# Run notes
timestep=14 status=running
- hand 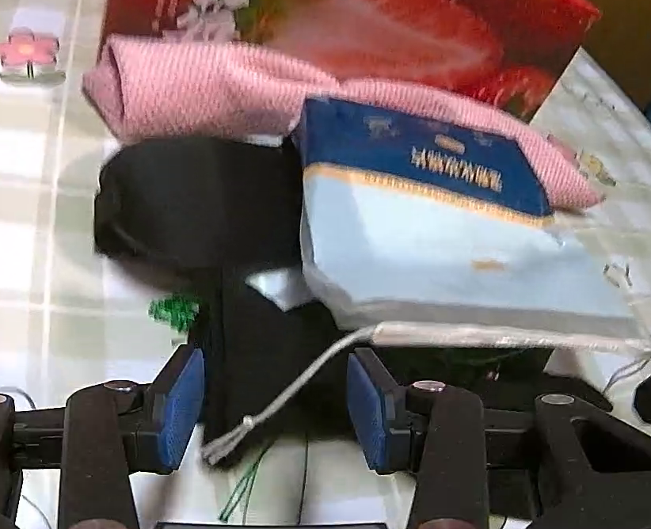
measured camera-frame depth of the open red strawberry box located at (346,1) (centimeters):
31
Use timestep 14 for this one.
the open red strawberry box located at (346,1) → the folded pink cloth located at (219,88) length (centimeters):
9
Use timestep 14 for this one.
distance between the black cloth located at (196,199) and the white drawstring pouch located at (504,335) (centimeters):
14
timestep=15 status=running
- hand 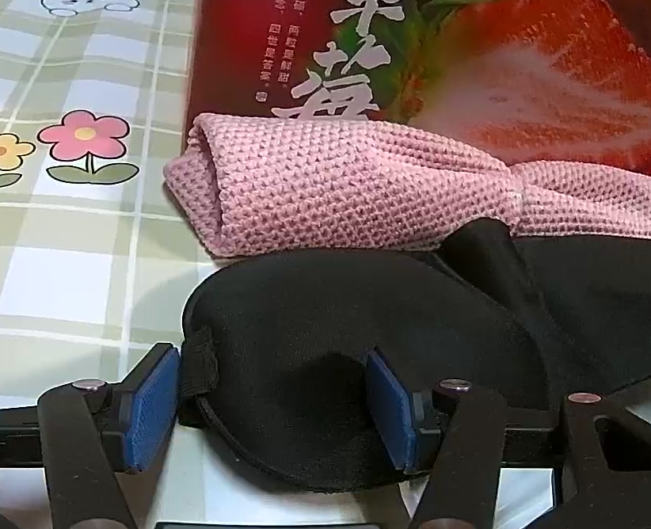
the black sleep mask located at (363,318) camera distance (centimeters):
17
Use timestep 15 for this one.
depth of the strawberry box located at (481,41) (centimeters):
22
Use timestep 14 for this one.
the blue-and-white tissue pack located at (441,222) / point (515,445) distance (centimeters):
17
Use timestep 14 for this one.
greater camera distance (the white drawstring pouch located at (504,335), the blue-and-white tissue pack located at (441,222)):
blue-and-white tissue pack
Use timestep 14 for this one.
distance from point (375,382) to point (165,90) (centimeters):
22
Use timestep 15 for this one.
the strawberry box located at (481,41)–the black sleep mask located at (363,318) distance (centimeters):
13
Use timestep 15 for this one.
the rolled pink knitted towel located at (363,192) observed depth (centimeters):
21
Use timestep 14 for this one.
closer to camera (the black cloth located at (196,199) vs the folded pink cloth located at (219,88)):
black cloth
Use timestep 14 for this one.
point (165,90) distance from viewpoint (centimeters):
28
